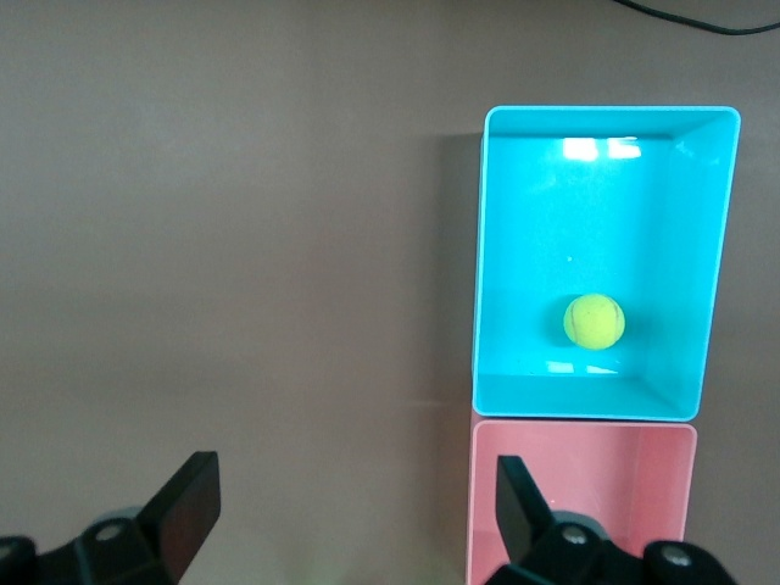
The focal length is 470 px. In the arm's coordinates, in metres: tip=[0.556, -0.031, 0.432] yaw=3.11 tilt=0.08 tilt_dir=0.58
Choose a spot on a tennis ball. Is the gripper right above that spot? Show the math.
Tennis ball: pixel (594, 322)
Going straight down, the gripper lands at: (404, 286)
Error right in the image ≈ 0.214 m
Error up in the image ≈ -0.033 m
Image right, in the arm's axes = (cos(yaw), sin(yaw)) = (cos(3.11), sin(3.11)) = (-1.000, 0.032)
Image up, in the arm's axes = (-sin(yaw), cos(yaw)) = (-0.032, -1.000)
Move = error right × image right + error up × image up = 0.214 × (-1.000, 0.032) + (-0.033) × (-0.032, -1.000) = (-0.213, 0.040) m
New position = tip + move = (0.556, -0.031) + (-0.213, 0.040) = (0.343, 0.009) m
Length of the move = √((-0.213)² + 0.040²) = 0.217 m
Lined up (within 0.02 m)? 0.217 ≥ 0.02, so no
